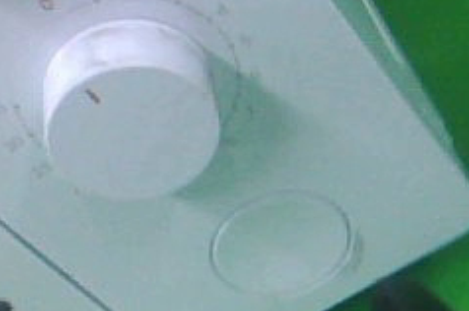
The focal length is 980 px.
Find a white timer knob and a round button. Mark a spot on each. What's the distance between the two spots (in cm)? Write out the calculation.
White timer knob: at (129, 99), depth ≈ 19.5 cm
Round button: at (282, 243), depth ≈ 24.1 cm
Offset in the image plane ≈ 5.0 cm
Depth offset = 24.1 - 19.5 = 4.6 cm
Straight-line distance = √(offset in the image plane² + depth offset²) = √(5.0² + 4.6²) = 6.8 cm
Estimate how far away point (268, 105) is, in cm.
21.8
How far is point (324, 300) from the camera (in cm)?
25.3
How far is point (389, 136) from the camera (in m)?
0.229
